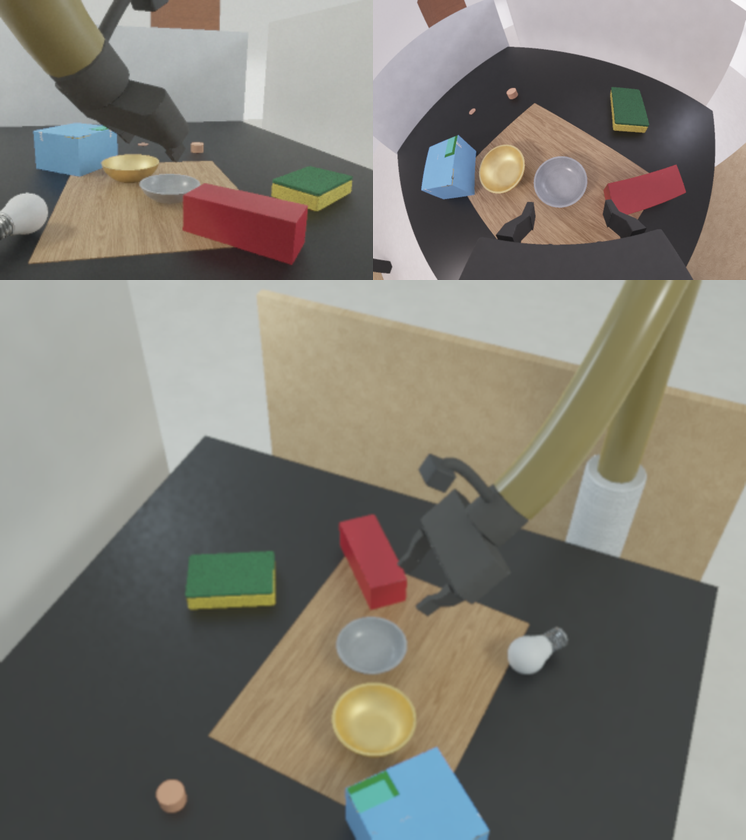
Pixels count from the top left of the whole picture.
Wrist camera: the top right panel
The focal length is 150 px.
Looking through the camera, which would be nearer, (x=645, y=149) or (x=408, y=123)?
(x=645, y=149)

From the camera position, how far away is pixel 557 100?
35.9 cm

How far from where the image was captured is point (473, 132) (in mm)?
345

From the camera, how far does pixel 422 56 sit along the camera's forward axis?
1.125ft

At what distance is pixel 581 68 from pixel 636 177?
369mm

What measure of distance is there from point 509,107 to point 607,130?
0.834 ft

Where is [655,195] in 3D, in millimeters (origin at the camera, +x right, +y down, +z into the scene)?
(138, 79, 169)

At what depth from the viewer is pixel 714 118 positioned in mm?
916

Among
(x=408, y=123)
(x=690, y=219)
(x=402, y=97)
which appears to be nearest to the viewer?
(x=690, y=219)

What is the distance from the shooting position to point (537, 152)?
28.6 centimetres

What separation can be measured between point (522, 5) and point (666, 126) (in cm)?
78.4

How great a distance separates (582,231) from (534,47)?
2.782 ft

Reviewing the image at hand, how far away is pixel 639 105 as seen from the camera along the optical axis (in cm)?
28.2

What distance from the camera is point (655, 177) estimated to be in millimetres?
183

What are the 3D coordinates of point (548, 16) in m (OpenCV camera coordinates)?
(-0.051, -0.549, 0.495)

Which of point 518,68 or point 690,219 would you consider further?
point 518,68

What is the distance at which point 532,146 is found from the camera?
29.5 centimetres
